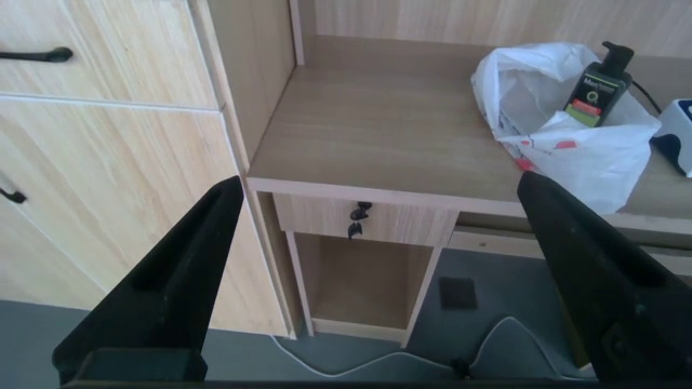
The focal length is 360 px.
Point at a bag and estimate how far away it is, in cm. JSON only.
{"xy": [595, 158], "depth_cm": 45.5}
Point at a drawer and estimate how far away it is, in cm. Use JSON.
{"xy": [135, 63], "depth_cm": 39.9}
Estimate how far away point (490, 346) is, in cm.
105.3
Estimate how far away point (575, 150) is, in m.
0.463
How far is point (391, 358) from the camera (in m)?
1.035
